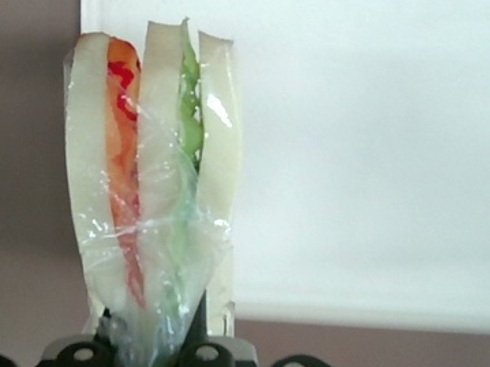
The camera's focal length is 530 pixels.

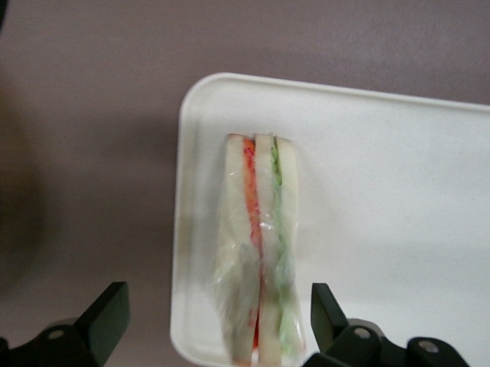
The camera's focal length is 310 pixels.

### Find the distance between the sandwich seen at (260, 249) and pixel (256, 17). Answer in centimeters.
About 15.7 centimeters.

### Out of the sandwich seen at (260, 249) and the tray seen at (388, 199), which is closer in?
The sandwich.

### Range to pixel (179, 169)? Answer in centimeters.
About 24.6 centimeters.

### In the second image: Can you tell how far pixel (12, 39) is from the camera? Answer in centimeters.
About 23.7 centimeters.

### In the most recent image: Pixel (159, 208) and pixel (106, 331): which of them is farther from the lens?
Pixel (159, 208).

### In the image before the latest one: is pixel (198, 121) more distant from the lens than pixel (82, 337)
Yes.

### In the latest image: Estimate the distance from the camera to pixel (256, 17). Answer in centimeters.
About 21.5 centimeters.

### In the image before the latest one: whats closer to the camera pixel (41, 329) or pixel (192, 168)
Pixel (192, 168).

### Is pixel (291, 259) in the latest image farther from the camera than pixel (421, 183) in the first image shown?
No.

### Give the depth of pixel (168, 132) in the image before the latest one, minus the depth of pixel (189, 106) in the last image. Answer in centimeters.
-9.0 centimeters.

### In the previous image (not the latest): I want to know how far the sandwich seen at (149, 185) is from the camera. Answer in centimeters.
About 14.0 centimeters.

